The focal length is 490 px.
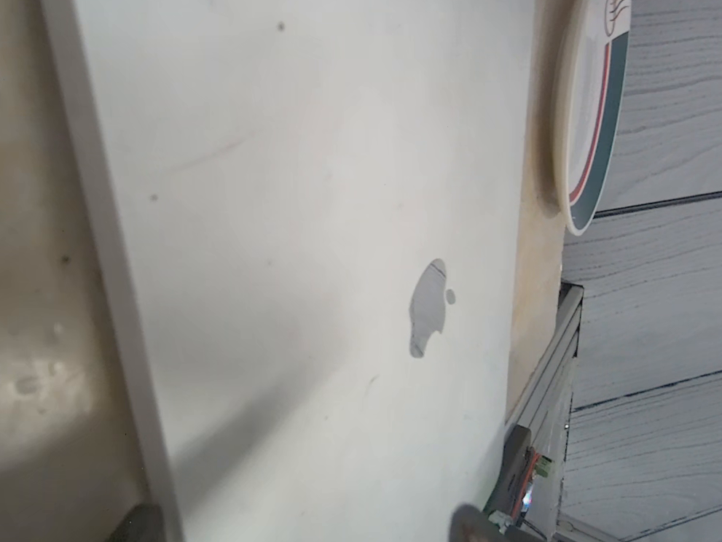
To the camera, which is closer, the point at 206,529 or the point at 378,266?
the point at 206,529

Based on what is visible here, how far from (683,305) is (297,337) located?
1.803 feet

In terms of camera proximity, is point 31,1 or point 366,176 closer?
point 31,1

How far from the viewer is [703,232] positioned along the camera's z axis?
1.685 ft

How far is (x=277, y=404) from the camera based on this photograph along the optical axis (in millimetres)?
111

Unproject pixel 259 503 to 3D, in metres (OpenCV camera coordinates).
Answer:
(-0.024, 0.050, 0.114)

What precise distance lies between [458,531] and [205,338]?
0.180 feet

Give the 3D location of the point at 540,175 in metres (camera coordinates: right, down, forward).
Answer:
(0.108, -0.057, 0.321)

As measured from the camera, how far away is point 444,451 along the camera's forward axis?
0.724 feet

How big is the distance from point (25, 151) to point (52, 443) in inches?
1.66

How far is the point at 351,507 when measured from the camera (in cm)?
15.2

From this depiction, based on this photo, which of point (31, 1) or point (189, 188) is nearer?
point (31, 1)

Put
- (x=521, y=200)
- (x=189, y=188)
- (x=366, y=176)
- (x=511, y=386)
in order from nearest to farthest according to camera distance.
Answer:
(x=189, y=188) → (x=366, y=176) → (x=521, y=200) → (x=511, y=386)

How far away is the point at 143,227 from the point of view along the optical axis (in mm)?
71

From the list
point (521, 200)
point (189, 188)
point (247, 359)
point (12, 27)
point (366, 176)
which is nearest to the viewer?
point (12, 27)

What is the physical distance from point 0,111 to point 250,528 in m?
0.096

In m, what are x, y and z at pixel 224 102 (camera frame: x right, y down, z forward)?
(-0.023, -0.027, 0.079)

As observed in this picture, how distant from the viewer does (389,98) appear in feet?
0.422

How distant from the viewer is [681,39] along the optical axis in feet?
1.458

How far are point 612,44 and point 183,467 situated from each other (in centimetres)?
43.4

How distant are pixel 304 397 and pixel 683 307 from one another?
1.785 ft

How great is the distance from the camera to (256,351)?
10.0 centimetres

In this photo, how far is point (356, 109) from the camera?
115 millimetres
